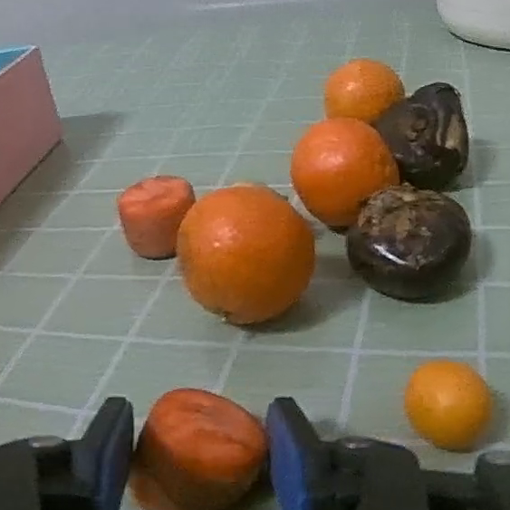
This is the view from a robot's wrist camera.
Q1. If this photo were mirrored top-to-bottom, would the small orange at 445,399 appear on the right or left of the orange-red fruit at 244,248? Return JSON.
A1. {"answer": "right"}

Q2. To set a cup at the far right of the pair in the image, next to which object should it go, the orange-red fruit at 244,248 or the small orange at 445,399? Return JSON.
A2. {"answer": "the small orange"}

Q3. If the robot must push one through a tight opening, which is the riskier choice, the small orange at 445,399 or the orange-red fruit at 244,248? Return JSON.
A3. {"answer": "the orange-red fruit"}

